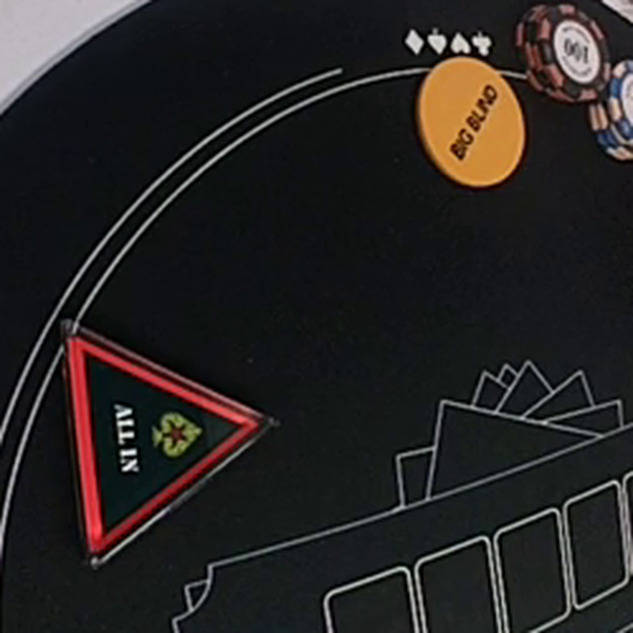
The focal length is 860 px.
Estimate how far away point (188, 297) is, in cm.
24.9
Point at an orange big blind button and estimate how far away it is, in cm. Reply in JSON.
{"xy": [472, 122], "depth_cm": 31.0}
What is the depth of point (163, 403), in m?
0.239
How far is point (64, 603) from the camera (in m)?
0.214
